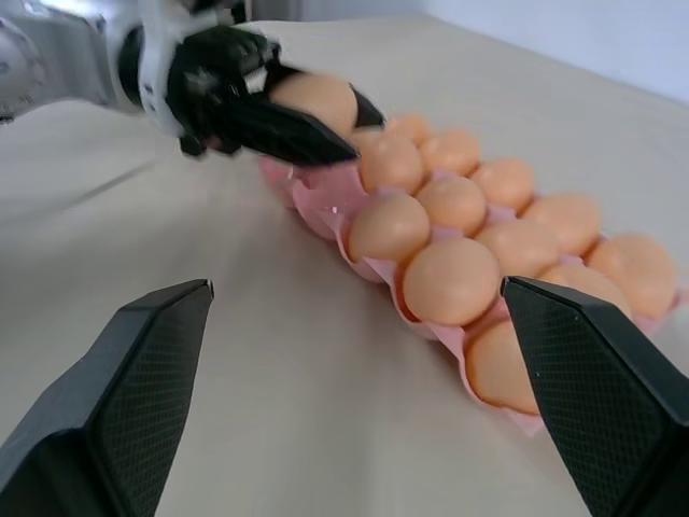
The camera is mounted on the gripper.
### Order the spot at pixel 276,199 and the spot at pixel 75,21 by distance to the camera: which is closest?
the spot at pixel 75,21

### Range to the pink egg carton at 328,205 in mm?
approx. 248 millimeters

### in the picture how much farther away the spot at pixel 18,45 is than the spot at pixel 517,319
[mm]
approx. 107 millimeters

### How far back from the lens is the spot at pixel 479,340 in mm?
approx. 181 millimeters

